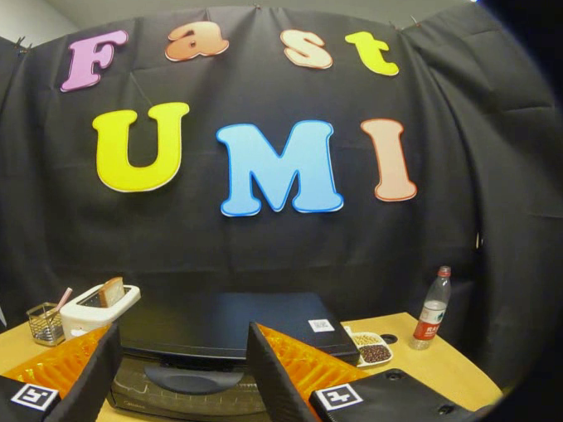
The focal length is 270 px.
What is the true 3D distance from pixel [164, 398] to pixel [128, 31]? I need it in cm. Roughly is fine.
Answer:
136
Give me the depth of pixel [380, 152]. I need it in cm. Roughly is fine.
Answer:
85
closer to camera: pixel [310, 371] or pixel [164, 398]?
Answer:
pixel [310, 371]
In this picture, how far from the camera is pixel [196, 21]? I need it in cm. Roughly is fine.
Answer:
82
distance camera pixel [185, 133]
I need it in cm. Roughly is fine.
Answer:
76
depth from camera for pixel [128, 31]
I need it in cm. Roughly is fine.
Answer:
77
